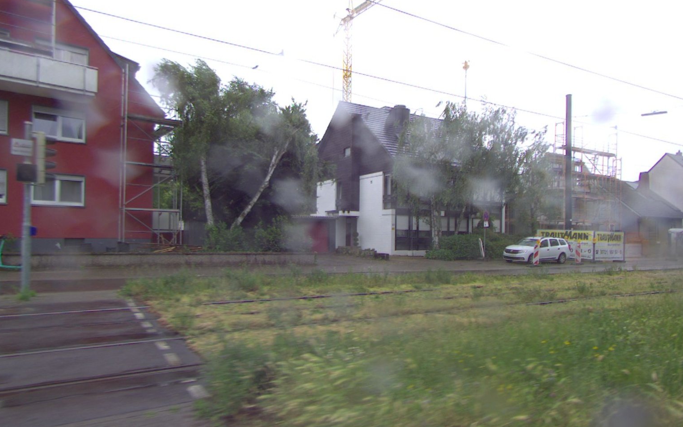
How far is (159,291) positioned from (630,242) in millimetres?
38976

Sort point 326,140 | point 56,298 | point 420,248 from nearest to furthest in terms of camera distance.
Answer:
point 56,298 < point 420,248 < point 326,140

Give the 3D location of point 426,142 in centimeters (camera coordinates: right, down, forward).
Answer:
(488, -393, 2576)

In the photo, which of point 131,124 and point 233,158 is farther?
point 233,158

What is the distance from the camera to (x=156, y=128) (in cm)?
1976

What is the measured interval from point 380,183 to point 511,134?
912cm

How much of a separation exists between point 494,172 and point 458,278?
1589 cm

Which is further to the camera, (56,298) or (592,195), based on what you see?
(592,195)

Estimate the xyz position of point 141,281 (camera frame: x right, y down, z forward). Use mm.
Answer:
(-4721, 1547, 10119)

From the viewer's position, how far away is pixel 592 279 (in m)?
14.8

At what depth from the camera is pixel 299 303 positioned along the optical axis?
28.8ft

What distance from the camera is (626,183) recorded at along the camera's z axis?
2044 inches

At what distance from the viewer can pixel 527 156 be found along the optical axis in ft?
105

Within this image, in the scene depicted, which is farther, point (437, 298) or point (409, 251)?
point (409, 251)

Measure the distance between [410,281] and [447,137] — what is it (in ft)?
45.0

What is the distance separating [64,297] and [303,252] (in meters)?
13.4

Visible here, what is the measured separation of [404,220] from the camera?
104 feet

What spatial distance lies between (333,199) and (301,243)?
1451 cm

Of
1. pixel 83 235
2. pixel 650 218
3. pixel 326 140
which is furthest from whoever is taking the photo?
pixel 650 218

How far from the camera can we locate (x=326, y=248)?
30360 mm

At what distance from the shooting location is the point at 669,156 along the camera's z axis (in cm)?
5813

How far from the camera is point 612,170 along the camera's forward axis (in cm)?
4189

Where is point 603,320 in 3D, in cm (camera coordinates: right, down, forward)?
(354, 140, 606)
